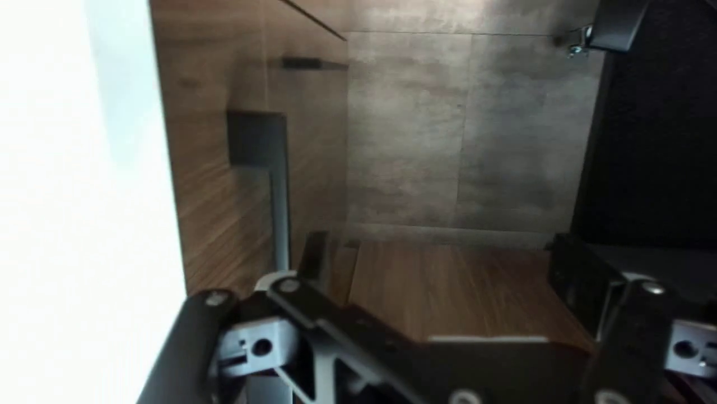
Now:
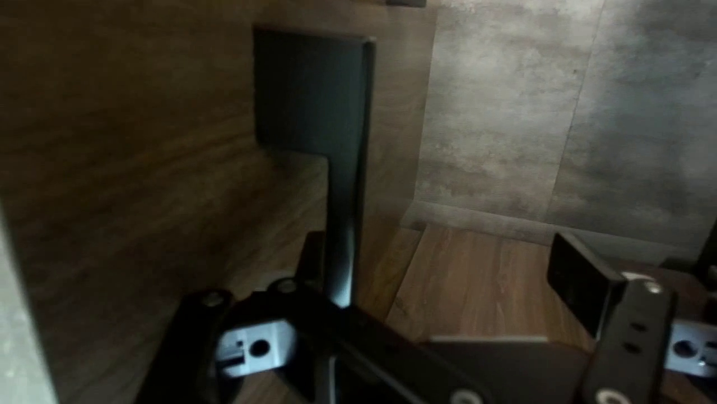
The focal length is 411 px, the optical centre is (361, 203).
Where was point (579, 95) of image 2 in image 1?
[464, 124]
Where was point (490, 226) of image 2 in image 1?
[412, 237]
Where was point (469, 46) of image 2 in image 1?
[375, 91]
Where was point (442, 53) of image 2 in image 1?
[355, 97]
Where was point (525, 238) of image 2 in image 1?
[441, 243]
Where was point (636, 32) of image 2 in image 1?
[496, 74]
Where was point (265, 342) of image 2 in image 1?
moved
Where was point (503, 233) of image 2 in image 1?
[422, 242]
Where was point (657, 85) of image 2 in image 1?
[517, 112]
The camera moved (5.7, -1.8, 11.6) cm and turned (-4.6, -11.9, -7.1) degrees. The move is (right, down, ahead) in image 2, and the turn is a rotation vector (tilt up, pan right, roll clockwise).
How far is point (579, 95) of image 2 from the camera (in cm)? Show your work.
In image 1: (464, 124)
Lens distortion: small
Corrected for the turn = (464, 124) rotated by (4.6, 11.9, 7.1) degrees = (576, 102)
Disparity in y = 102 - 95 = 7 px, too small to triangulate
Estimated depth ~ 77.0 cm
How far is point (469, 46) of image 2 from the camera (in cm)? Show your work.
In image 1: (375, 91)
Lens distortion: small
Corrected for the turn = (375, 91) rotated by (4.6, 11.9, 7.1) degrees = (481, 58)
Disparity in x = 481 - 469 = 12 px
Pixels from centre = 481 - 361 = 120 px
Depth = (focal length * move right - pixels from centre * move ahead) / disparity = (411 * 5.7 - 120 * 11.6) / 12 = (2342.7 - 1392) / 12 = 950.7 / 12 = 79.2 cm
